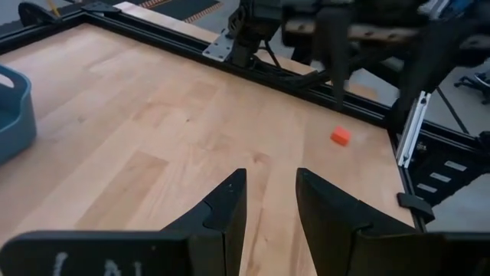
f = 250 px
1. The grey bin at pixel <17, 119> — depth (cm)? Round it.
27 cm
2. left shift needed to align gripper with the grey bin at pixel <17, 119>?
Yes
